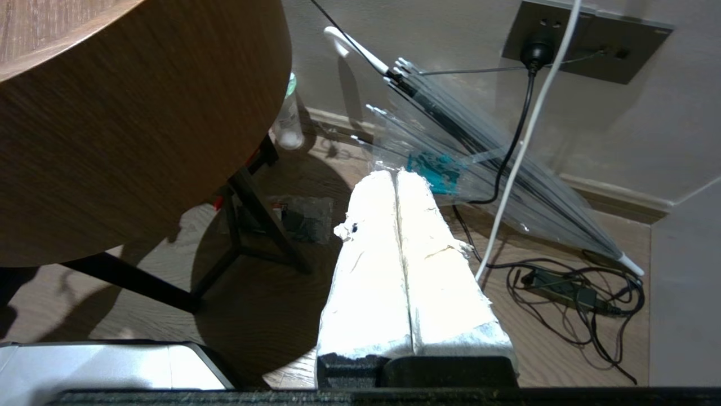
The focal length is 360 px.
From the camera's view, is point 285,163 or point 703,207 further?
point 285,163

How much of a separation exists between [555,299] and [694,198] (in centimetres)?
29.7

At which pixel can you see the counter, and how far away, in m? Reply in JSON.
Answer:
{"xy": [113, 113], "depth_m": 0.196}

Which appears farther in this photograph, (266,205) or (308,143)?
(308,143)

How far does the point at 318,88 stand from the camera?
29.23 inches

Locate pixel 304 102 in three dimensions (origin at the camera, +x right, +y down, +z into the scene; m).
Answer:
(-0.126, -0.232, 0.804)

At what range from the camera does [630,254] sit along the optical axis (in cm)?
71.0

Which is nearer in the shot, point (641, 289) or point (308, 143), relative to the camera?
point (641, 289)

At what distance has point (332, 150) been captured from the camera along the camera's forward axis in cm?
86.2

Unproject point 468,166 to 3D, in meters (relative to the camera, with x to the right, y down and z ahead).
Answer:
(0.187, -0.070, 0.627)

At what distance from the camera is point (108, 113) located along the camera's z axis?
194 millimetres

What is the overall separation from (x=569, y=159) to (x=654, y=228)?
24.1 cm

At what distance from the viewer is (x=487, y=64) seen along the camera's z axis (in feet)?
1.766

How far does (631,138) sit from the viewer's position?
0.579 metres

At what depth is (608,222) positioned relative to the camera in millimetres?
731

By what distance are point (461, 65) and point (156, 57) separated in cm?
47.2

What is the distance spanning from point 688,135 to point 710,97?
78mm

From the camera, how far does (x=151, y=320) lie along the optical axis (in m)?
0.691
